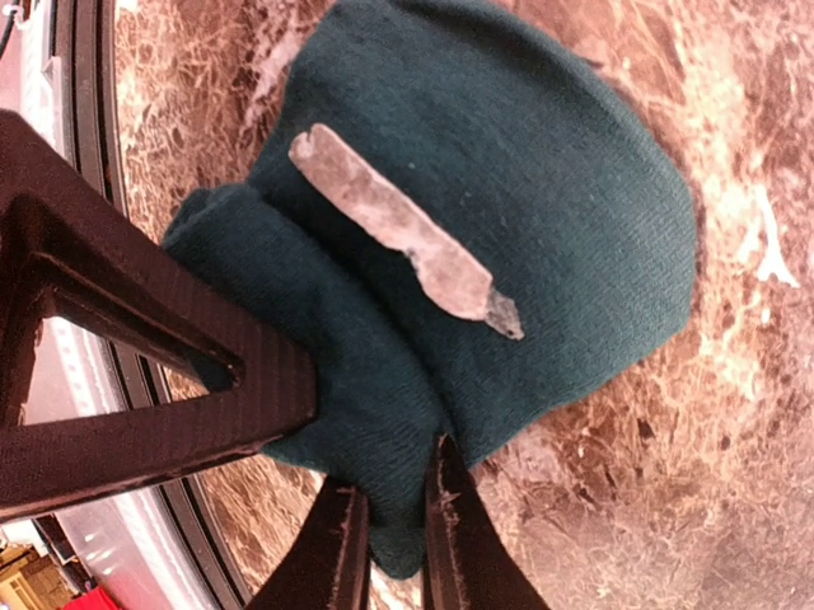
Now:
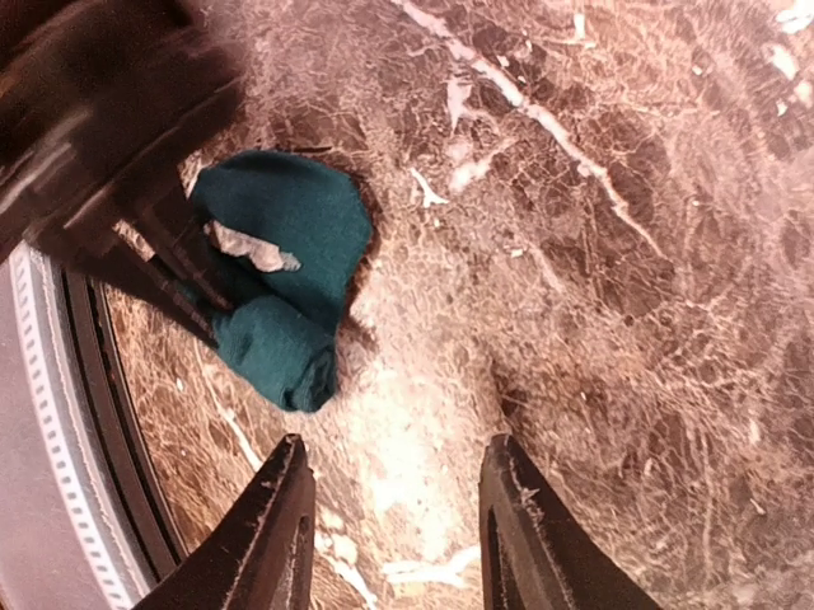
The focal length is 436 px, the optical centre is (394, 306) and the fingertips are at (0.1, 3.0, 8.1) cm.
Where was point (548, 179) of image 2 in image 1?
out of view
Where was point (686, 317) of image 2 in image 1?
out of view
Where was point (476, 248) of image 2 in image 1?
[800, 383]
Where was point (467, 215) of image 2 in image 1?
[811, 324]
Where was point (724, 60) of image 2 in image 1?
out of view
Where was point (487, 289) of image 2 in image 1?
[780, 447]
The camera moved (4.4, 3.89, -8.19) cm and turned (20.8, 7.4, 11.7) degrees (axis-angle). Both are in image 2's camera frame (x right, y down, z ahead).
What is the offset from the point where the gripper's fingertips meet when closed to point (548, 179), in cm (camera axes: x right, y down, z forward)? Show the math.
Same point in image 1: out of view, so can't triangulate
Depth by eye ~ 13.2 cm
Right of the camera ~ 5.0 cm
Down from the camera ~ -4.1 cm
Offset = (right, down, depth) - fingertips = (5.0, -4.1, 13.2) - (0.1, 3.0, 8.1) = (4.9, -7.1, 5.1) cm
Would closing now pinch that exact spot? no
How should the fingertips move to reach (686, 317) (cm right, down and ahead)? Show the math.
Same point in image 1: out of view, so can't triangulate
Depth by eye ~ 11.8 cm
Right of the camera ~ 9.3 cm
Down from the camera ~ 0.3 cm
Offset = (right, down, depth) - fingertips = (9.3, 0.3, 11.8) - (0.1, 3.0, 8.1) = (9.2, -2.7, 3.7) cm
Would closing now pinch that exact spot? no
